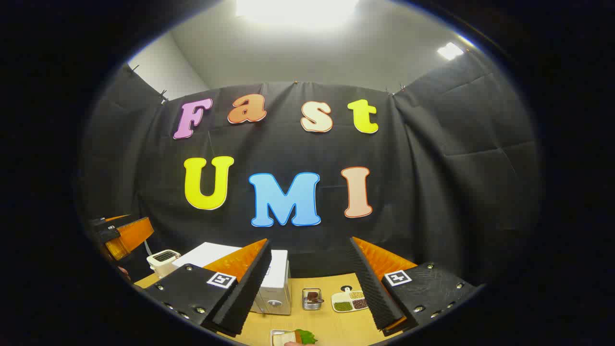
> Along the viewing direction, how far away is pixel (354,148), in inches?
32.6 in.
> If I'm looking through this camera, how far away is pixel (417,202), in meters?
0.693 m.
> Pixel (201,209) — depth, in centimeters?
64.5 cm.
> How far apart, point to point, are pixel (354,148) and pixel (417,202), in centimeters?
50.6 cm.
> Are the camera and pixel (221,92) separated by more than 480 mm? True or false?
True.
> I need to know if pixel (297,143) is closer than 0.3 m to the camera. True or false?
False.
